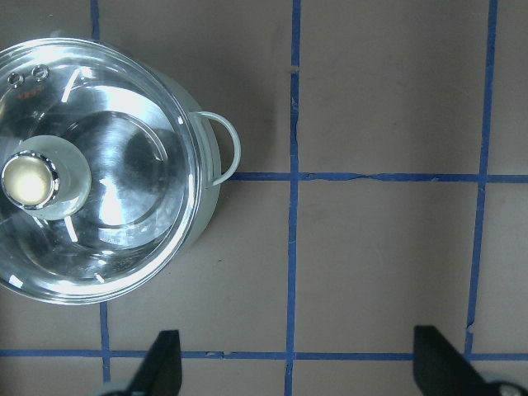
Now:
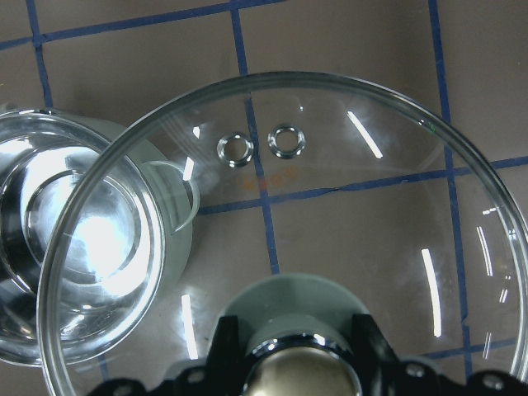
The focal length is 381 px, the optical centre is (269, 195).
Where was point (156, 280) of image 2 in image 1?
[184, 231]
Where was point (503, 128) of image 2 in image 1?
out of view
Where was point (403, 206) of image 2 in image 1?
[430, 204]
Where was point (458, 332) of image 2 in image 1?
[460, 338]
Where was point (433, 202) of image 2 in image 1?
[459, 205]
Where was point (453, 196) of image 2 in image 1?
[480, 203]
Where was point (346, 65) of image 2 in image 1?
[398, 55]
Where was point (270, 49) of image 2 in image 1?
[326, 25]
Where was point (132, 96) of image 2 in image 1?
[180, 49]
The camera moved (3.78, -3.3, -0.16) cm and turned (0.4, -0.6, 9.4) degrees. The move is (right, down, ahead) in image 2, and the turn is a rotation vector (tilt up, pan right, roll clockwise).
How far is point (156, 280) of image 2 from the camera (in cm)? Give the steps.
In image 1: (184, 231)
Lens distortion: small
Corrected for the turn = (184, 231) rotated by (-0.4, 0.6, -9.4) degrees = (195, 247)
Shift in x = 195 - 156 = 39 px
Pixels from centre = 195 - 269 = -74 px
Depth = (focal length · move right - pixels from centre · move ahead) / shift = (381 · 3.78 - (-74) · (-0.16)) / 39 = (1440.18 - 11.84) / 39 = 1428.34 / 39 = 36.6 cm
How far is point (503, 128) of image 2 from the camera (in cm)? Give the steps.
In image 1: out of view, so can't triangulate
Depth by eye ≈ 46.8 cm
